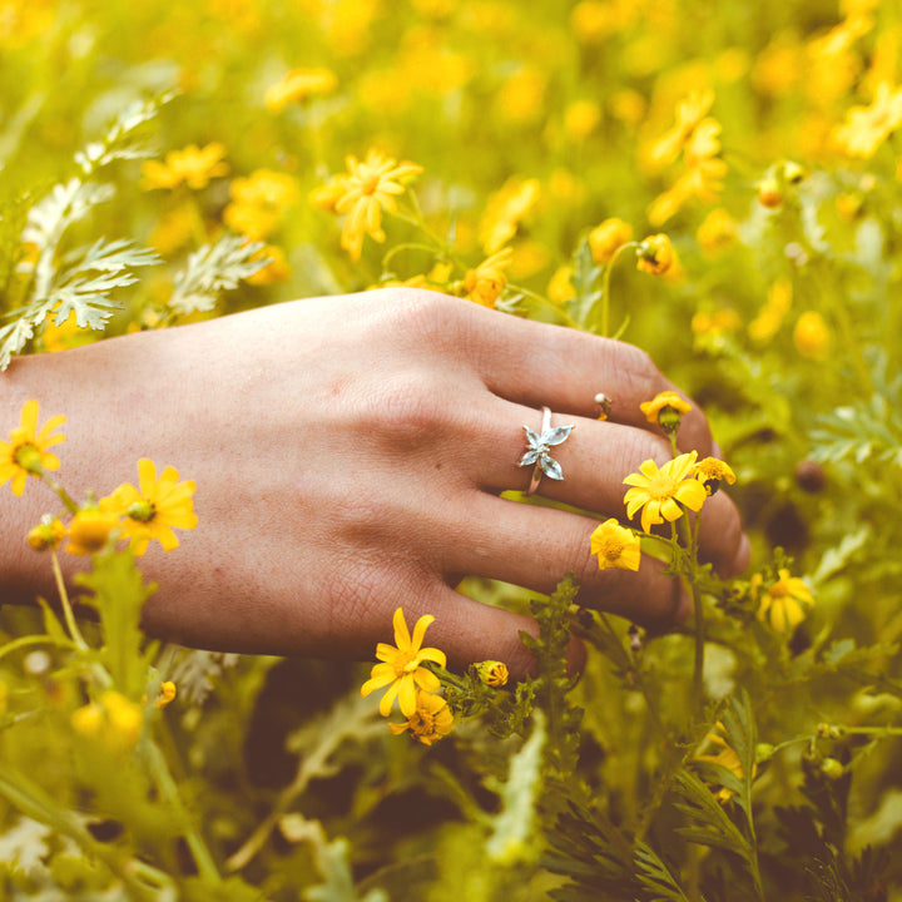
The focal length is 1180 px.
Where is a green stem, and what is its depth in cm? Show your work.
Pixel: (181, 813)
Endpoints: (147, 744), (214, 882)
Apparent size = sqrt((214 - 147)^2 + (882 - 744)^2) = 153 px
Real size: about 3.0 cm
Depth = focal length * real size / apparent size = 1180 * 3.0 / 153 = 23.1 cm
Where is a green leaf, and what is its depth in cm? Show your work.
Pixel: (519, 801)
Endpoints: (504, 863), (540, 710)
Apparent size = sqrt((540 - 504)^2 + (863 - 710)^2) = 157 px
Real size: about 2.8 cm
Depth = focal length * real size / apparent size = 1180 * 2.8 / 157 = 21.0 cm
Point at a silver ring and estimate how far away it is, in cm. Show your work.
Pixel: (543, 450)
Endpoints: (531, 494), (550, 411)
Apparent size = sqrt((550 - 531)^2 + (494 - 411)^2) = 85 px
Real size: about 2.0 cm
Depth = focal length * real size / apparent size = 1180 * 2.0 / 85 = 27.8 cm
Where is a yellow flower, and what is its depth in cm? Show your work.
Pixel: (404, 667)
Endpoints: (387, 715), (424, 614)
Apparent size = sqrt((424 - 387)^2 + (715 - 614)^2) = 108 px
Real size: about 2.4 cm
Depth = focal length * real size / apparent size = 1180 * 2.4 / 108 = 26.2 cm
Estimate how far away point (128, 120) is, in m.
0.309
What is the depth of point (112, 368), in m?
0.291
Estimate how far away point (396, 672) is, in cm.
26.4
